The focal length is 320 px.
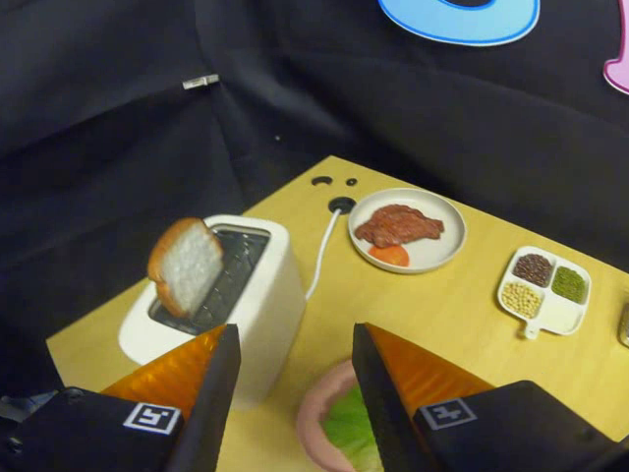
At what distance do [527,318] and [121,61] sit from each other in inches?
41.26

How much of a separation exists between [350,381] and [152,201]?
79.4 centimetres

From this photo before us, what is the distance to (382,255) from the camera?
0.513 m

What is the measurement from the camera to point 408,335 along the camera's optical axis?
409 mm

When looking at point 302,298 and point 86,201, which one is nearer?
point 302,298

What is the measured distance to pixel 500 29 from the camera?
1.075ft

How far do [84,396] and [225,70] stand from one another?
3.087ft

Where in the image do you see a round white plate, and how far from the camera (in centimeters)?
[443, 251], 50.6 centimeters

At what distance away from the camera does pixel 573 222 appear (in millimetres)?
466

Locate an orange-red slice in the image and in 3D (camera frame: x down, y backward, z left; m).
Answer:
(390, 254), at (0.035, -0.513, -0.124)

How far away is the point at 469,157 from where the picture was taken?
0.558m

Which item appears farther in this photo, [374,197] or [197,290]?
[374,197]

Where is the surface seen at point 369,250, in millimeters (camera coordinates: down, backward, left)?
(28, -523, -89)

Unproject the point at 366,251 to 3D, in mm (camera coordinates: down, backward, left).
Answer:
(30, -525, -85)

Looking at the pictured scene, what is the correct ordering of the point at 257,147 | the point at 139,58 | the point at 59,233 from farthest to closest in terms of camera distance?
the point at 257,147 → the point at 59,233 → the point at 139,58

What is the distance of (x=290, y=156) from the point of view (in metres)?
0.952

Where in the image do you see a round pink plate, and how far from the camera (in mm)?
(312, 425), 303 mm

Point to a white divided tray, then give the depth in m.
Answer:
[560, 320], 0.352 m

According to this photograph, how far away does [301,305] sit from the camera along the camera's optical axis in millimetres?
428

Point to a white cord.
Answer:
(320,254)

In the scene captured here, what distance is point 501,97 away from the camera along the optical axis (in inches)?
16.64

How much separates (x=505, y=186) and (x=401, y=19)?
1.328ft

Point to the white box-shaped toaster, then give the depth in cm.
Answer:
(252, 302), 28.3 cm
